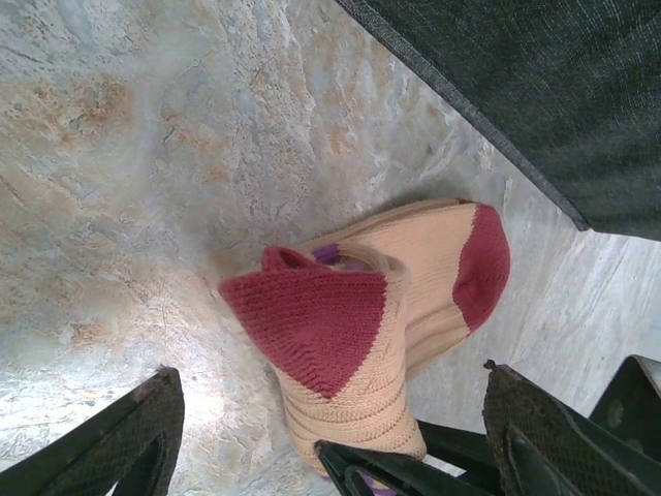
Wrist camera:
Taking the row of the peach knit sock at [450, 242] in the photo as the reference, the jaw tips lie below it.
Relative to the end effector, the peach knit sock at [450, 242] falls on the right.
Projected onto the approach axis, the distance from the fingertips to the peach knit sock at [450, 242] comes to 104 mm.
